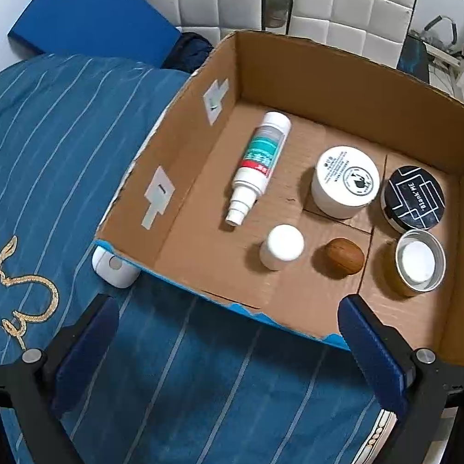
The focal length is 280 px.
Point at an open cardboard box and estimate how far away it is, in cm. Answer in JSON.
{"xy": [317, 72], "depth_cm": 26.5}
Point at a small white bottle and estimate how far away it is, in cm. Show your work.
Pixel: (282, 247)
Edges: (267, 237), (297, 259)
Span in the image = sqrt((297 - 267)^2 + (259 - 237)^2) = 37 px
Actual span: about 3.1 cm
Distance = focal length * actual span / span in the image = 280 * 3.1 / 37 = 23.5 cm
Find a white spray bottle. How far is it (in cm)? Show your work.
Pixel: (259, 164)
Edges: (239, 162), (271, 176)
Span in the image = sqrt((271 - 239)^2 + (176 - 162)^2) = 35 px
Actual span: about 3.4 cm
Distance = focal length * actual span / span in the image = 280 * 3.4 / 35 = 27.2 cm
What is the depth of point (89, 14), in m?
0.494
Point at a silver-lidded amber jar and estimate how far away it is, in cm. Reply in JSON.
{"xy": [419, 262], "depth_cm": 22.9}
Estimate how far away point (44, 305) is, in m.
0.267
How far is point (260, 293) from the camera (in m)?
0.258
